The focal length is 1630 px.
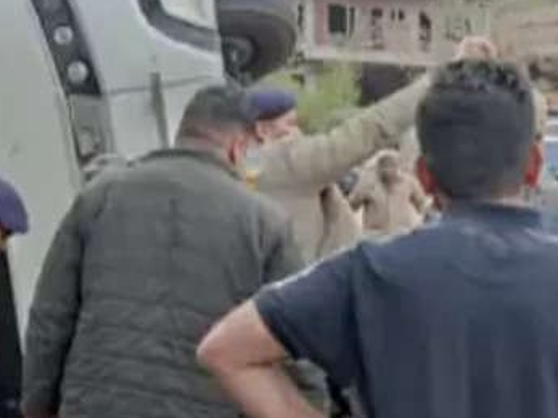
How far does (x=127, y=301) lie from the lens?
418cm

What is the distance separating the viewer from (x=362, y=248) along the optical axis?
256 centimetres

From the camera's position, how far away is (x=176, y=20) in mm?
6190

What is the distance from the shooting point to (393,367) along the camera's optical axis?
252 centimetres

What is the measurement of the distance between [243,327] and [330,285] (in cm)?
17

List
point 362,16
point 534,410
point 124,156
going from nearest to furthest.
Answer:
point 534,410
point 124,156
point 362,16

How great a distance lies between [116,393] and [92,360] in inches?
4.6

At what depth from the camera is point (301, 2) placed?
44567 mm

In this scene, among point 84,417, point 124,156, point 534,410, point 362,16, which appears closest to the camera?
point 534,410

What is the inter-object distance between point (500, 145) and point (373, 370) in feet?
1.34

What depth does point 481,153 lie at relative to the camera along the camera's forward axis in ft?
8.51

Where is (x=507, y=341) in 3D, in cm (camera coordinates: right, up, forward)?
(34, -20, 249)

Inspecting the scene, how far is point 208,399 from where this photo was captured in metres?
4.15

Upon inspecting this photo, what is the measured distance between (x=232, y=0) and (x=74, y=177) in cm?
123

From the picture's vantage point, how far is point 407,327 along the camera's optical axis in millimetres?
2512

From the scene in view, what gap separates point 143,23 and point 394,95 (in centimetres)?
108

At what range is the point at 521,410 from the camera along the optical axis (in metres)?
2.49

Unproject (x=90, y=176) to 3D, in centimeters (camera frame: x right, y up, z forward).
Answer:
(-69, 12, 599)

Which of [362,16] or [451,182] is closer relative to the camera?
[451,182]

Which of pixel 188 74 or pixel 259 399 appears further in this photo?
pixel 188 74

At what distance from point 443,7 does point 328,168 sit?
41755 millimetres

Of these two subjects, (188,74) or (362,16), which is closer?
(188,74)

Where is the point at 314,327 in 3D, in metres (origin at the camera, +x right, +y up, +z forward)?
(0.05, -0.19, 2.57)
